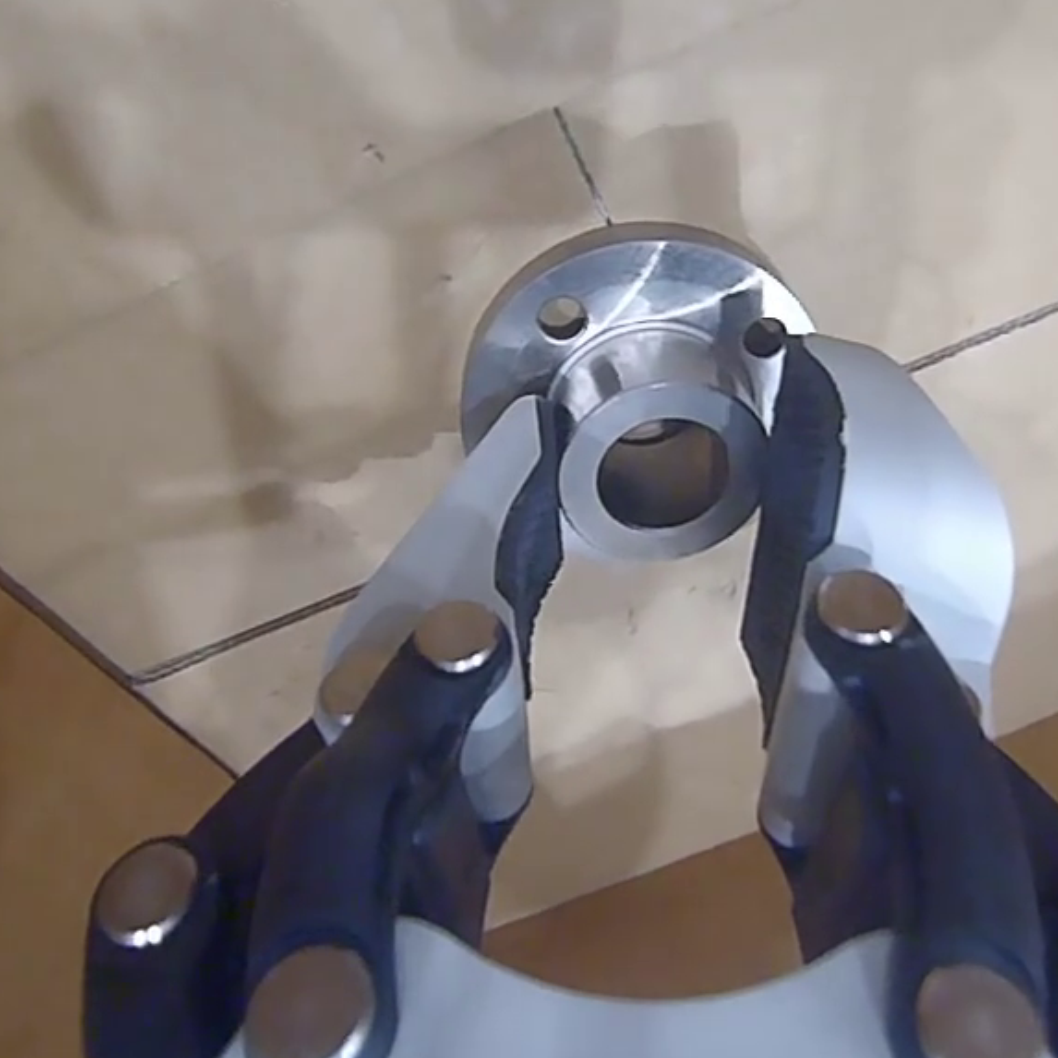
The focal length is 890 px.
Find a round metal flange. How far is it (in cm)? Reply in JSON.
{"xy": [652, 331], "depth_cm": 12.3}
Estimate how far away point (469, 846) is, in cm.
8.1
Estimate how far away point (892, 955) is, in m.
0.06
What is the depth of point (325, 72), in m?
0.10
